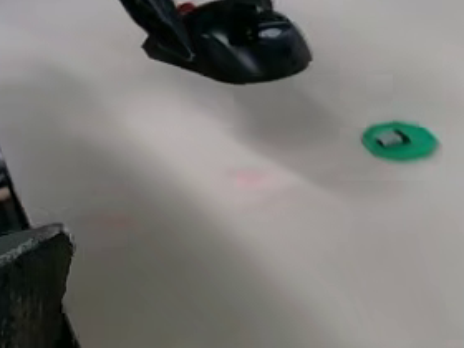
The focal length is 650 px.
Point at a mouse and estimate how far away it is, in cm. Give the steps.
Position in the image: (246, 45)
Edge pixels: (198, 54), (293, 26)
Apparent span = √((293 − 198)² + (54 − 26)²) = 99 px
True span ≈ 5.9 cm
Distance from the camera = focal length × true span ÷ apparent span = 650 × 5.9 ÷ 99 = 38.7 cm
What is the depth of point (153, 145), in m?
0.44
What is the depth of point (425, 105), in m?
0.47
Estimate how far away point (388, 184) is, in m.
0.39
